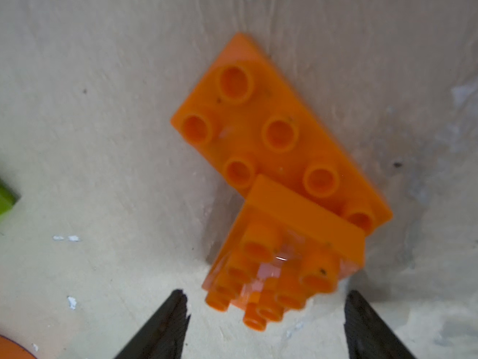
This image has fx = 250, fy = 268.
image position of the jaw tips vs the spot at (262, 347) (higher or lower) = higher
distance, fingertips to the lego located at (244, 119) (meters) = 0.069
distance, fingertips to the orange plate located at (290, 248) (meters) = 0.045
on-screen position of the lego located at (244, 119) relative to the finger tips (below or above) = above
